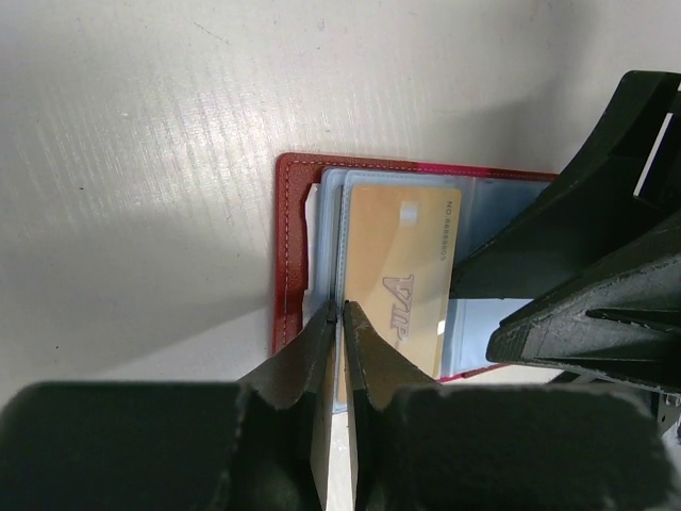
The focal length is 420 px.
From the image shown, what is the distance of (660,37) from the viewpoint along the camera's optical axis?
241 millimetres

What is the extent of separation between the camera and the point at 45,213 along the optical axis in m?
0.109

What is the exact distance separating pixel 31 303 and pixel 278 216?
7.4 cm

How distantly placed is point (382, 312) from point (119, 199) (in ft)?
0.322

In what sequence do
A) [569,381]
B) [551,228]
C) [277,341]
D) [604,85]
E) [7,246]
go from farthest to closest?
[569,381] > [604,85] > [551,228] > [277,341] > [7,246]

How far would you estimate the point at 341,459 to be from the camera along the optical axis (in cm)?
18.4

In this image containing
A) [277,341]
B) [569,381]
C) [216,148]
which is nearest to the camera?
[216,148]

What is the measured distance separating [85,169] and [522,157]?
18.2 cm

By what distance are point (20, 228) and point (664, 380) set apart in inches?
8.08

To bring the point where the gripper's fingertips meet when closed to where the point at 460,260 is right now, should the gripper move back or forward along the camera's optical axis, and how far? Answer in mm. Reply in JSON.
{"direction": "forward", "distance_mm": 35}

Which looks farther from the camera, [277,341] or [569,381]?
[569,381]

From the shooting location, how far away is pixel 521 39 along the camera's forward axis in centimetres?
18.5

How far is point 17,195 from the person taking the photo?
105mm

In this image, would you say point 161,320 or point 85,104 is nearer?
point 85,104

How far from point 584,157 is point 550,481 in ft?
0.592

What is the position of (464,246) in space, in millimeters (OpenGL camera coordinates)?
(54, 7, -185)

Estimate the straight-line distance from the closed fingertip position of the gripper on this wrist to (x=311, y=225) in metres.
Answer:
0.032

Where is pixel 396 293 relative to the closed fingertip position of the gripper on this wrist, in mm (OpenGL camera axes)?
(23, 5, -15)

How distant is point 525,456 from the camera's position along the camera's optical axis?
0.030m

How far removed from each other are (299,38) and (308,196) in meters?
0.051

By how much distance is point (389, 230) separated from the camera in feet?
0.510

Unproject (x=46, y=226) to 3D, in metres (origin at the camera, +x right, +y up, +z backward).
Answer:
(-0.079, 0.010, -0.109)

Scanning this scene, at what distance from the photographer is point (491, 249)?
0.178 meters

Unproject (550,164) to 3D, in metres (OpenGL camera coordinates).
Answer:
(0.107, 0.050, -0.213)

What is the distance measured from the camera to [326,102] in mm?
143

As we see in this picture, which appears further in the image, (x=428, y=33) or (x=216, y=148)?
(x=428, y=33)

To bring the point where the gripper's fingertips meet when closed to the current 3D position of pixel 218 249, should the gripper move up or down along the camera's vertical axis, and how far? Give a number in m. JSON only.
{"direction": "up", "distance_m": 0.021}
